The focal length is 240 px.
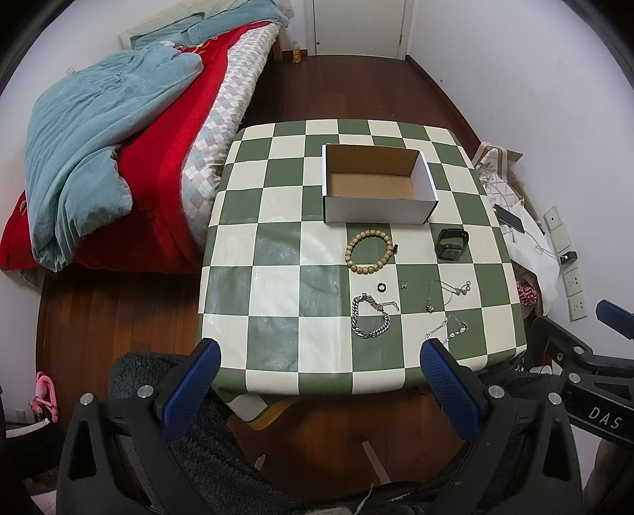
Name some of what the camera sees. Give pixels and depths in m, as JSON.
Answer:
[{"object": "green-and-cream chequered counter", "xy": [277, 254], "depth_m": 0.386}]

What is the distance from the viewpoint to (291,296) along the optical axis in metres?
0.36

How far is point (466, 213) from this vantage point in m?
0.41

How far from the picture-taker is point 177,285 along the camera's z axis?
33.03 inches

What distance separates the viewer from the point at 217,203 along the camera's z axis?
0.43 m

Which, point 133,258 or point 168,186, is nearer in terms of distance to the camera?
point 168,186

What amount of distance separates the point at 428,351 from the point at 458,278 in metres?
0.32

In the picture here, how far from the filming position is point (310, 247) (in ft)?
1.28

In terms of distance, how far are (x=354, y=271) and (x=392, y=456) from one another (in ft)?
2.27

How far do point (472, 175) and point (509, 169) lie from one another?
1.951 ft

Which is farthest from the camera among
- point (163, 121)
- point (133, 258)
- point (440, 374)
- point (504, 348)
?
point (133, 258)

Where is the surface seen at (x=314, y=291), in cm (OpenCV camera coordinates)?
(-0.7, 3.4, 36.2)

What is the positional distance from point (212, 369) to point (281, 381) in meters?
0.24

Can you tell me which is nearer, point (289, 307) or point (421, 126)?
point (289, 307)

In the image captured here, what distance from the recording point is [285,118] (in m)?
1.20

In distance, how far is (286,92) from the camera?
4.355 feet

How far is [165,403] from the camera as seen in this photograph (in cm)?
6.0

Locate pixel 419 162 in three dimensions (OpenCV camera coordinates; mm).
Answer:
(182, -193, 388)
